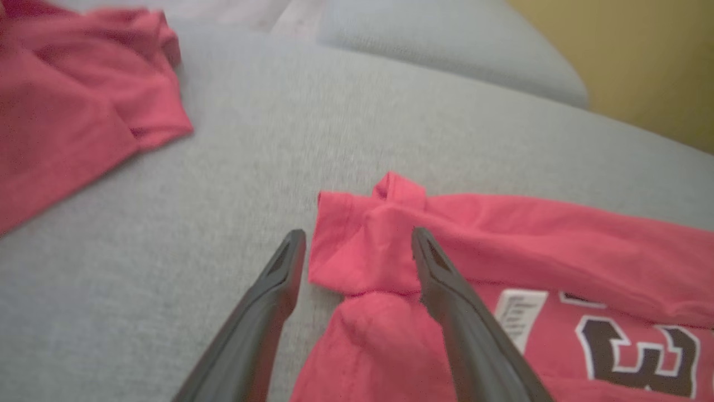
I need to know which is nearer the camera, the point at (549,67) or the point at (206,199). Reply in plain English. The point at (206,199) is closest.
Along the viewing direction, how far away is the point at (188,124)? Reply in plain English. 16.9 cm.
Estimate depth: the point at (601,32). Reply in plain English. It's 57.2 cm away.
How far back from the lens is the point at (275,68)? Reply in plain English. Around 24.5 cm.
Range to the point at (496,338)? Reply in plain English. That's 6.2 cm.
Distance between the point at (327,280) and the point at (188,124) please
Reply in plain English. I'd say 13.6 cm.
